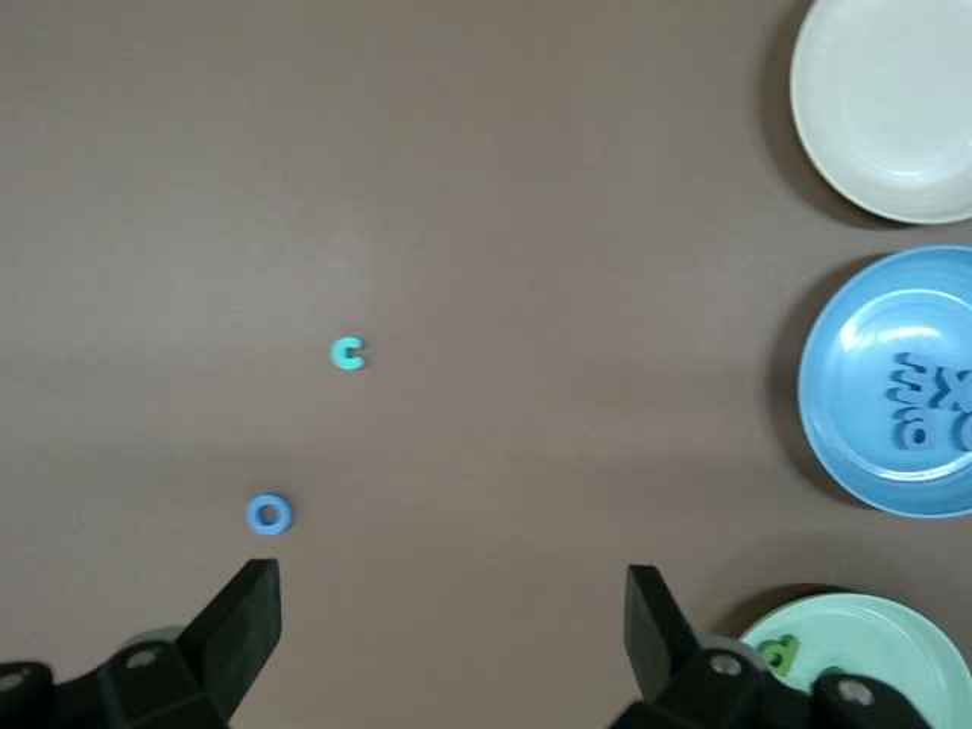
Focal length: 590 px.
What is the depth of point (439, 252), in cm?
44.8
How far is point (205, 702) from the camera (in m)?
0.086
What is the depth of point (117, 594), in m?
0.474
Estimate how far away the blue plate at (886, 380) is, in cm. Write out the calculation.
True size: about 18.4 cm
Opposite edges: (885, 258), (885, 509)
Size in pixels = 509 - 258 = 251 px
Depth = focal length * true size / size in pixels = 590 * 18.4 / 251 = 43.3 cm
